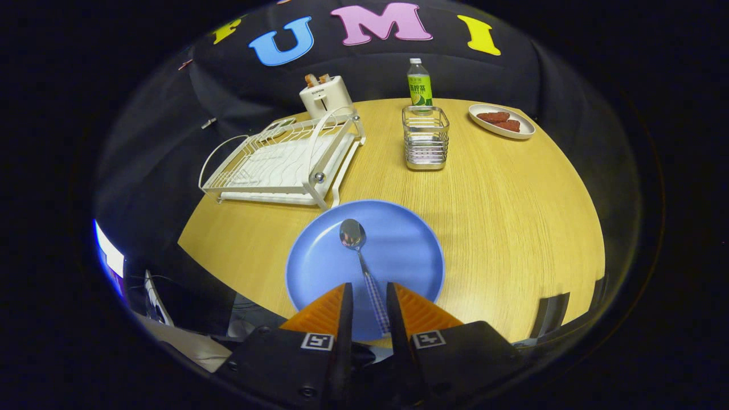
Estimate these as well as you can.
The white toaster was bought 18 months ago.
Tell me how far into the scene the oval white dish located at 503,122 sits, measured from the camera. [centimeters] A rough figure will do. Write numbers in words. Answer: Thirty-five centimetres.
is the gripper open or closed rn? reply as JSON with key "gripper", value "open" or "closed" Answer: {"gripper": "open"}
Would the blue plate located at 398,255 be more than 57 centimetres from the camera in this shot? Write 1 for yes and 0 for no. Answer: 0
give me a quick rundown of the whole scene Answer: A light wooden table has a blue plate with a metal spoon on it, right in front of the gripper. Further back are a white dish rack, a white toaster, a wire basket, a green-labelled bottle and a white dish with reddish-brown food. Behind the table is a dark cloth with big colourful letters on it.
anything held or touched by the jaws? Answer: The jaws are right by the spoon's handle, but I can't tell from this view whether they're touching it.
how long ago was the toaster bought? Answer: The toaster was bought 18 months ago.
